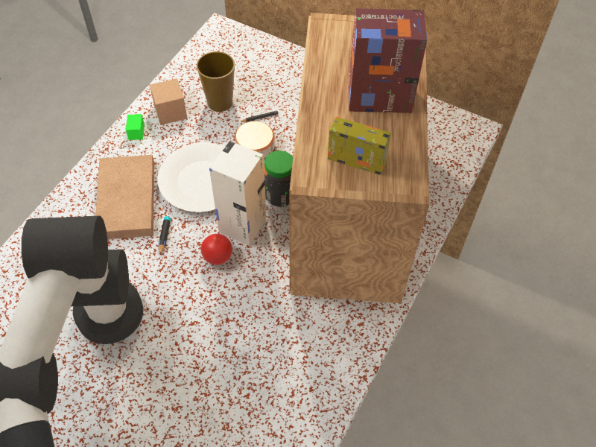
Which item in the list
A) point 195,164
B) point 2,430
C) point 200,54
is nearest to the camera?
point 2,430

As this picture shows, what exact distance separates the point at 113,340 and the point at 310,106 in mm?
540

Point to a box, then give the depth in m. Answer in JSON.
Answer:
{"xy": [168, 101], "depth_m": 1.518}

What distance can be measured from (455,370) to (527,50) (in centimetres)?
91.1

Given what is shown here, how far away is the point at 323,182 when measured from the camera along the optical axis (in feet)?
3.564

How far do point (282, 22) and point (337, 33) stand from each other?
54.3 centimetres

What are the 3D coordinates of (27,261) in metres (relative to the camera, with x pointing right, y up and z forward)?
(-0.380, -0.054, 1.006)

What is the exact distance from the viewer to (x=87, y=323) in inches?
49.86

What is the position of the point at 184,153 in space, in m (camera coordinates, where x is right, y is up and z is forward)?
(-0.240, 0.148, 1.508)

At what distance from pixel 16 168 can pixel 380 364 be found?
1576mm

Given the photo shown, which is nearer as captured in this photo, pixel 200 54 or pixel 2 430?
pixel 2 430

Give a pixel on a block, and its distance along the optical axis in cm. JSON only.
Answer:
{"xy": [135, 127], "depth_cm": 152.0}

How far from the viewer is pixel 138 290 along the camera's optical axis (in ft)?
4.409

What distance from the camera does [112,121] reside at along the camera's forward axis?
8.075ft

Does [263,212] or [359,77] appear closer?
[359,77]

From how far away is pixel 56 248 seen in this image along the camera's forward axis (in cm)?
100.4

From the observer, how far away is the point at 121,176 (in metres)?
1.454

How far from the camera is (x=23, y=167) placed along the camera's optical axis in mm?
2345

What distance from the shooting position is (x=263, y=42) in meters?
1.715
